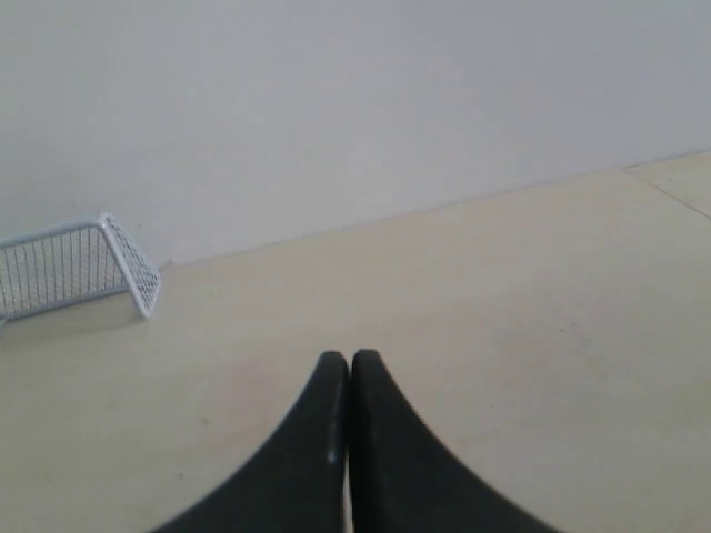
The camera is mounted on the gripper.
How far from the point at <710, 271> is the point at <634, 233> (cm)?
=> About 9.0 centimeters.
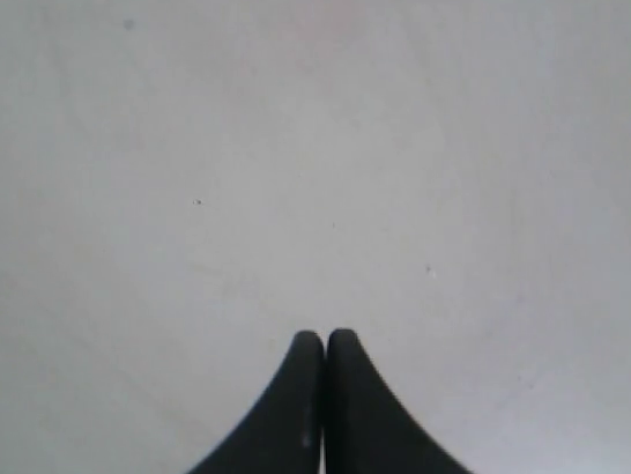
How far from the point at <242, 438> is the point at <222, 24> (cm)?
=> About 22.0 centimeters.
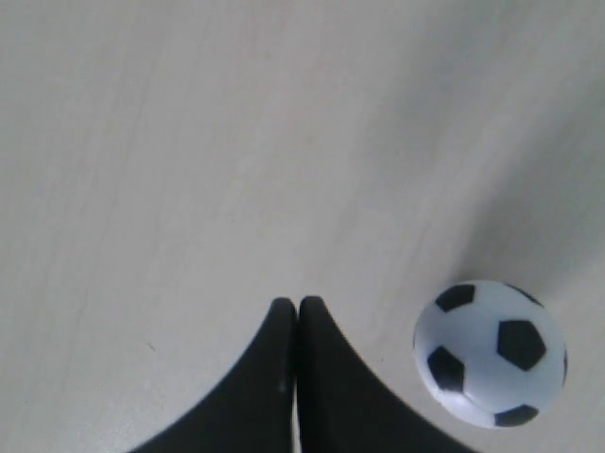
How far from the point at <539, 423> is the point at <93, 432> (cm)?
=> About 15.6 centimeters.
